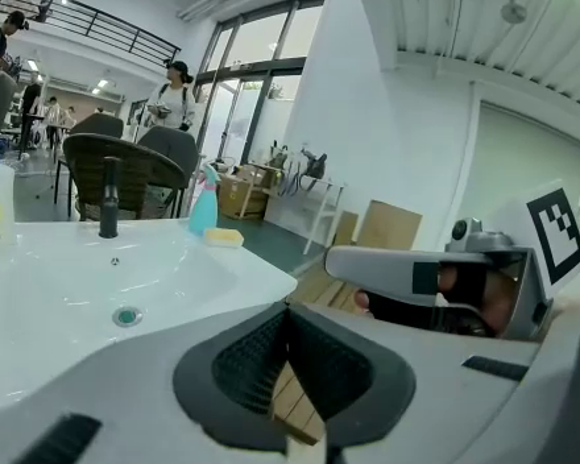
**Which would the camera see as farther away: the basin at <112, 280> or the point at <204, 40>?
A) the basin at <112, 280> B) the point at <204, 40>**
B

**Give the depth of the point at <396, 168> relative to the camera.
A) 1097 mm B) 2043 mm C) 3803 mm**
B

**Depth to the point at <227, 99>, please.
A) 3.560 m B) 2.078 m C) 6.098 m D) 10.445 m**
A

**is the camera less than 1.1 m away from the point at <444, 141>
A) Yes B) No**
B

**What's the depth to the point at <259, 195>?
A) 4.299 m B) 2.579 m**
B

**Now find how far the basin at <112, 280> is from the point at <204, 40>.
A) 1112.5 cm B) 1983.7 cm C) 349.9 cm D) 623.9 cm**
D

